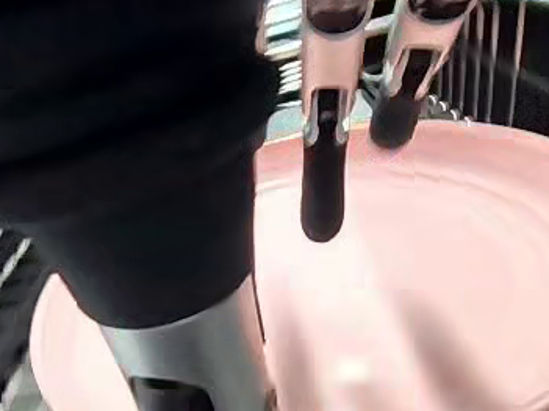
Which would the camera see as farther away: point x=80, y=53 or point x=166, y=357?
Point x=166, y=357.
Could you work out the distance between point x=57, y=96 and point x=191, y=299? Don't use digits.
Three centimetres.
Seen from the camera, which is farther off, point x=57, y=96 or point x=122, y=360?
Point x=122, y=360.
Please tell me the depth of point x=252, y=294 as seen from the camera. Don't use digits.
Seven centimetres.
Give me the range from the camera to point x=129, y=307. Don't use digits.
Six centimetres.
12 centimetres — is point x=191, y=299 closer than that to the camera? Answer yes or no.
Yes.
